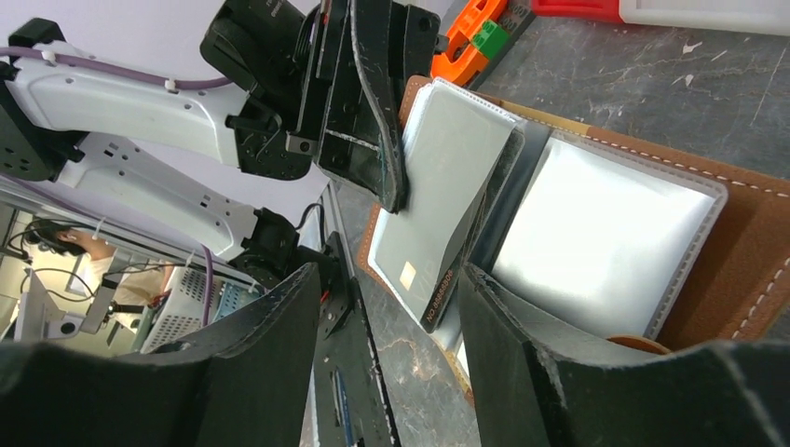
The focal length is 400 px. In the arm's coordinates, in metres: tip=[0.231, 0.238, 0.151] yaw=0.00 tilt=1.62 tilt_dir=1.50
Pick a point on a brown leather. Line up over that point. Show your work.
Brown leather: pixel (730, 303)
Where the gripper would land: (431, 289)
Offset right in the picture ≈ 0.080 m
Offset up in the picture ≈ -0.041 m
Picture right, in the arm's axes = (cos(yaw), sin(yaw)) = (cos(0.00), sin(0.00)) = (1.000, 0.000)
Picture up, in the arm's axes = (-sin(yaw), cos(yaw)) = (0.000, 1.000)
Move = offset right * picture right + offset up * picture up = 0.080 * (1.000, 0.000) + (-0.041) * (0.000, 1.000) = (0.080, -0.041) m
Goal = tip + move = (0.231, 0.238) + (0.080, -0.041) = (0.311, 0.197) m
Distance to move = sqrt(0.080^2 + (-0.041)^2) = 0.090 m
Lined up already (within 0.02 m)? 0.090 >= 0.02, so no
